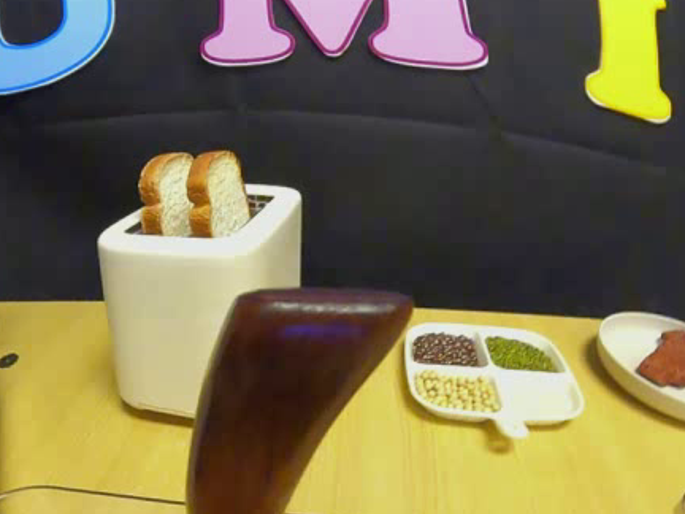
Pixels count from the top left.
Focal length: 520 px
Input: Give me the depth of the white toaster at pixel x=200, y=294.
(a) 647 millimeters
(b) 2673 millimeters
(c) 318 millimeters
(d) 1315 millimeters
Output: c
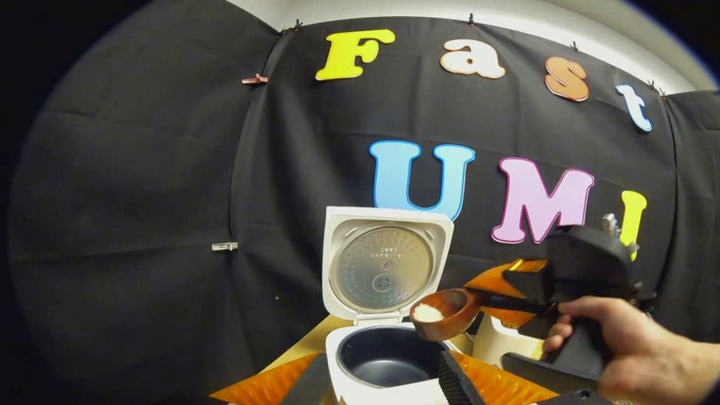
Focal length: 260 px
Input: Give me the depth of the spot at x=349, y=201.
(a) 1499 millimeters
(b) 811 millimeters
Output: b
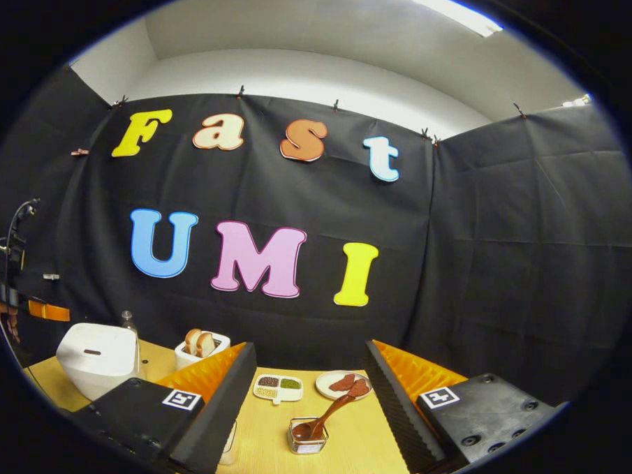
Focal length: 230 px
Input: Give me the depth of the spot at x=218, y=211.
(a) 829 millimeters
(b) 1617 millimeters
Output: a
